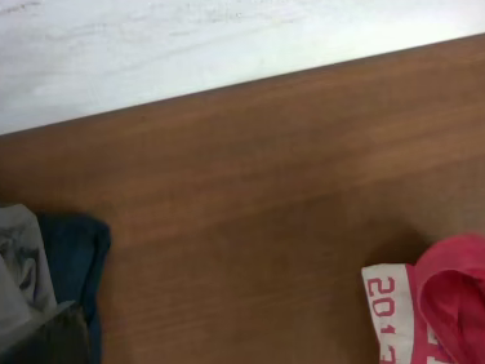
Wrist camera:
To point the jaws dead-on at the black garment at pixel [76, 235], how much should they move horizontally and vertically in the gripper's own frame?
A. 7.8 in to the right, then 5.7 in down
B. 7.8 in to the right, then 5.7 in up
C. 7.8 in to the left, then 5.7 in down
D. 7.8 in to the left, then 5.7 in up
C
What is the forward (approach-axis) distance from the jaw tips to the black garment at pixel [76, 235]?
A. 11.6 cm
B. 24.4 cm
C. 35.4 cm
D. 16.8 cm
B
